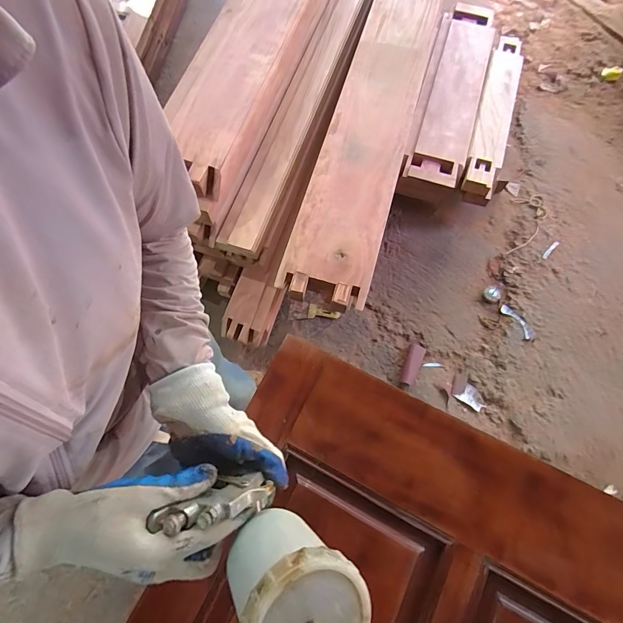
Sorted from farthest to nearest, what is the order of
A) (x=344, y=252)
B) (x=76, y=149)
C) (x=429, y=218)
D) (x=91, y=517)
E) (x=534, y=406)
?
1. (x=429, y=218)
2. (x=534, y=406)
3. (x=344, y=252)
4. (x=91, y=517)
5. (x=76, y=149)

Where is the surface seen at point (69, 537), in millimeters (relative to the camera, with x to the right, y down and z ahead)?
(-177, 165, 263)

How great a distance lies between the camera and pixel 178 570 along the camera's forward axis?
0.947 ft

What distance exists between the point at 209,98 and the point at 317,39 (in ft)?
2.302

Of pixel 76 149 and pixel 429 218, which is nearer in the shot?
pixel 76 149

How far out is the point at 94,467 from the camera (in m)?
0.393

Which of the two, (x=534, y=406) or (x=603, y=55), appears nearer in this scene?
(x=534, y=406)

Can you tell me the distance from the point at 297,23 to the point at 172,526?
141.0 centimetres

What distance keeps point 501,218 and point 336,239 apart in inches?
36.78

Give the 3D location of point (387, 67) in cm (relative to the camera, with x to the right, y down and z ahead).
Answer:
(25.5, -82.2, 121.5)

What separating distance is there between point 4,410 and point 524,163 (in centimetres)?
196.4

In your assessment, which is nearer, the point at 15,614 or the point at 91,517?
the point at 91,517

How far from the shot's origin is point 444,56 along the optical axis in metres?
1.582

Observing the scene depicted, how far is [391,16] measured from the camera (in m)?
1.254

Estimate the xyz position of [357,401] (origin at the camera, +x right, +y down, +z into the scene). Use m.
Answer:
(0.079, 0.153, 0.616)

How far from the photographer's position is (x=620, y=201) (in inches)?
61.96

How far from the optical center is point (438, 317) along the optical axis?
1.413m

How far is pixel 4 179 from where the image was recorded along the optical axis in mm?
174

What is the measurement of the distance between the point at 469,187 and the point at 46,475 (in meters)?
1.520

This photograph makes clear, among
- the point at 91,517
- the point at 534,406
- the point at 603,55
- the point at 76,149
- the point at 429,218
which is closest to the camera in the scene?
the point at 76,149

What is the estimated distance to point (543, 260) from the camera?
1.474 m

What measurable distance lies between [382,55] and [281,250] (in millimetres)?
749

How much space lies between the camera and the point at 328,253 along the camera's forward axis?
0.985 m
